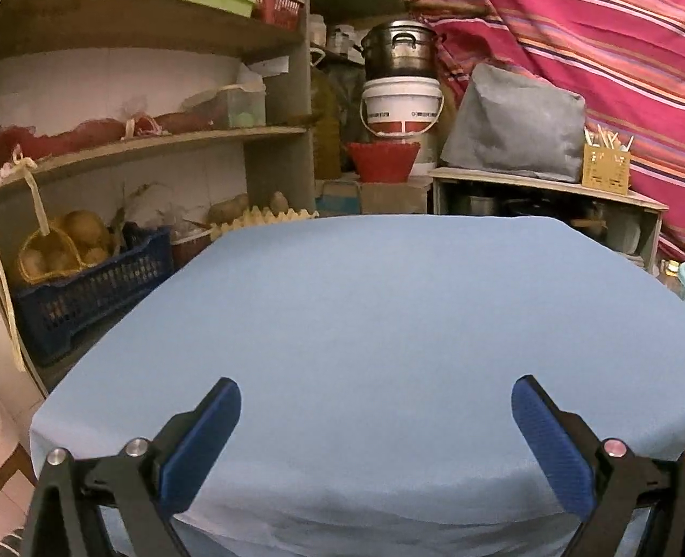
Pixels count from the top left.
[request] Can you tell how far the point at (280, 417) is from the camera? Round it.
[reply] ~20 centimetres
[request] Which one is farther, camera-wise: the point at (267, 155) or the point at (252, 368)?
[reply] the point at (267, 155)
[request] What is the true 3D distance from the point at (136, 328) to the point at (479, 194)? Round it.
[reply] ~103 centimetres
